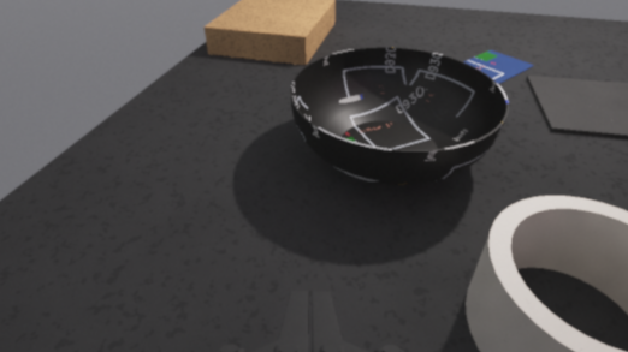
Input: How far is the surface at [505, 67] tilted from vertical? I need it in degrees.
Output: 90
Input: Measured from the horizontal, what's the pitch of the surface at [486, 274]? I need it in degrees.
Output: 90
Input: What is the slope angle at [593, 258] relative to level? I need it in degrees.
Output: 90
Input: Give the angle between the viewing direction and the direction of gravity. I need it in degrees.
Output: 50
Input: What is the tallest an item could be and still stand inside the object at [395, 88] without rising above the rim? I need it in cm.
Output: 5.3
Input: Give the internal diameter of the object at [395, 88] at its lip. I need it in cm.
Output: 15.1
